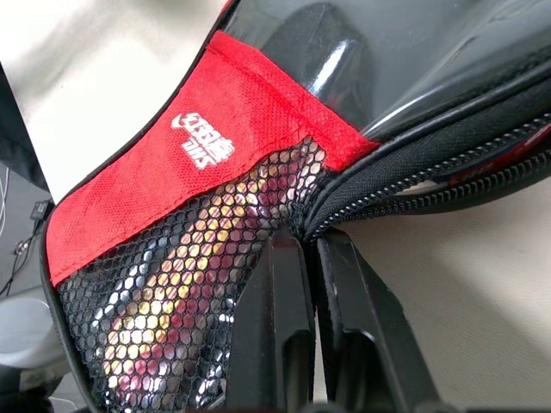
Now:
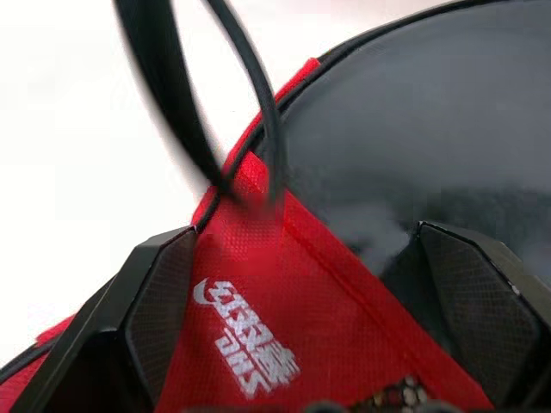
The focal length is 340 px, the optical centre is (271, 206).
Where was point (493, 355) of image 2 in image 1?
on the gripper
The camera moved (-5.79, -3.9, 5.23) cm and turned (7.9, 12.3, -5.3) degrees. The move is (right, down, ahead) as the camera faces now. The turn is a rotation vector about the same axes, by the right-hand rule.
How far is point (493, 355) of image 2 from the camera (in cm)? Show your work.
Match in image 1: it moves with the camera, so can't triangulate
Depth by eye ≈ 6.9 cm
